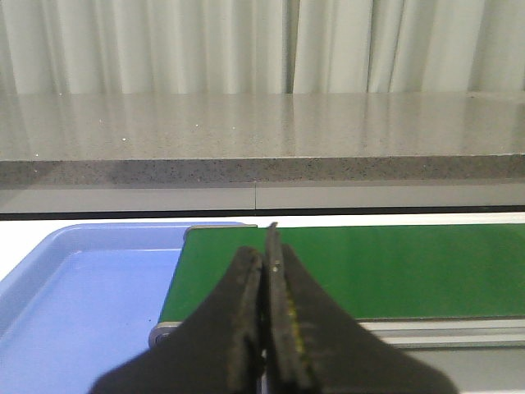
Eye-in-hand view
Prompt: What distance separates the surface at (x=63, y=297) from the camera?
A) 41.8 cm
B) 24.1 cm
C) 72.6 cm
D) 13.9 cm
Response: A)

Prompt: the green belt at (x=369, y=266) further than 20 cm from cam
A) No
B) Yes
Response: B)

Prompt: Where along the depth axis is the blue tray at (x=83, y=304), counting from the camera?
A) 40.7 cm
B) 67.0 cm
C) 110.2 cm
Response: A)

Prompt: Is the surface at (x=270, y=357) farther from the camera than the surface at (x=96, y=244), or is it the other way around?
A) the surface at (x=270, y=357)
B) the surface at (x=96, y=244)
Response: B)

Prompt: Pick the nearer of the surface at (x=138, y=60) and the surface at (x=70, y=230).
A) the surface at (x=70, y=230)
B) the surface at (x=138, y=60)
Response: A)

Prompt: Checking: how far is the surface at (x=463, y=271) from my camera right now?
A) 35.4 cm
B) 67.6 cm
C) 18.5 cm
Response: A)

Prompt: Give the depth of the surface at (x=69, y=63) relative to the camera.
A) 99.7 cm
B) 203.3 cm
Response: A)

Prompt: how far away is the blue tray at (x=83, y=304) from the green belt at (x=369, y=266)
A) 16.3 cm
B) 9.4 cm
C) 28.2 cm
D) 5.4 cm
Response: C)

